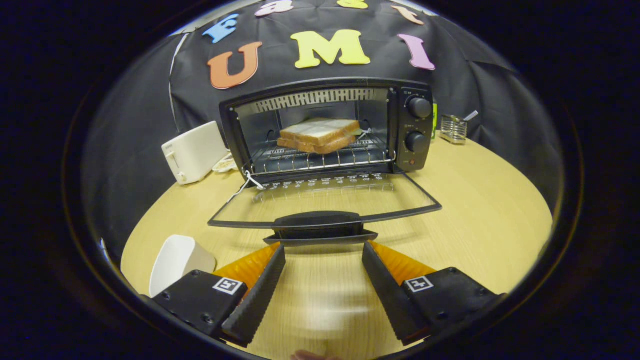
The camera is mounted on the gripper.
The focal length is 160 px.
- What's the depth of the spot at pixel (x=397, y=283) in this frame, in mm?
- about 71 millimeters
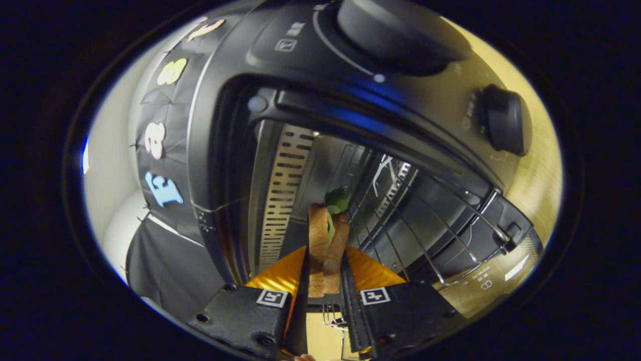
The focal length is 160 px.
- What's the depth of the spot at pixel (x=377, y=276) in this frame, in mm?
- about 83 millimeters
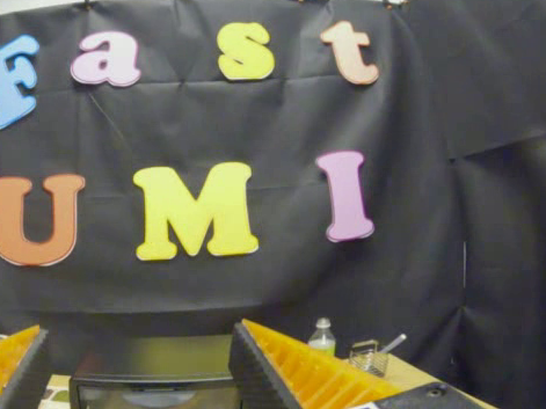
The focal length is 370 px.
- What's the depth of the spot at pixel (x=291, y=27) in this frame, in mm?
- about 1324 millimeters
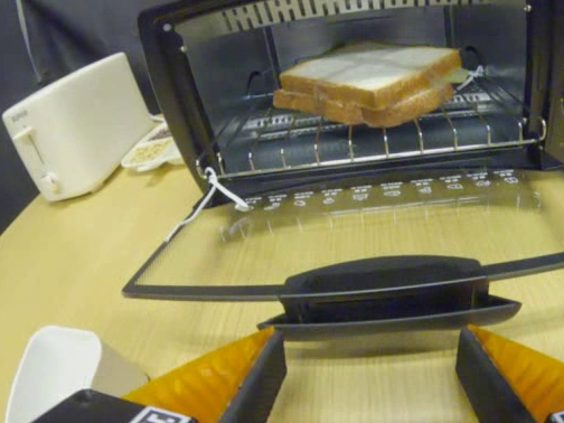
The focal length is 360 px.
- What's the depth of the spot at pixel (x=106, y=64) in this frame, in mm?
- about 412 millimeters
